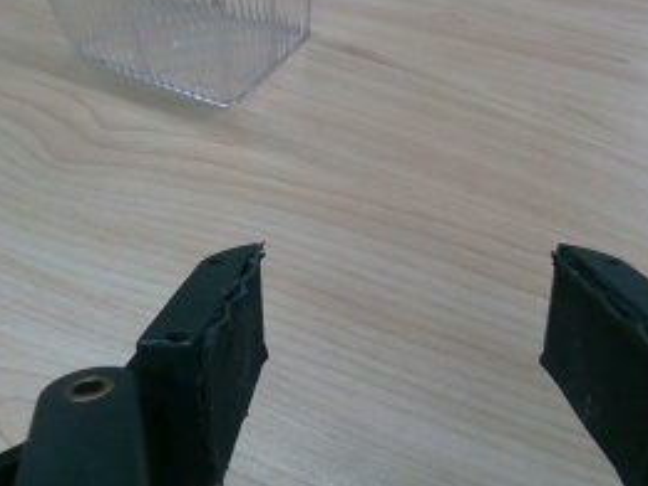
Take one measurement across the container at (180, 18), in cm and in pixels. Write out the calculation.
Actual span ≈ 11.7 cm
Edge pixels: (63, 28), (309, 28)
Span in the image = 309 - 63 = 246 px
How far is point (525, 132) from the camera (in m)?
0.246
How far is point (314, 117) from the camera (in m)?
0.246
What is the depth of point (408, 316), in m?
0.182
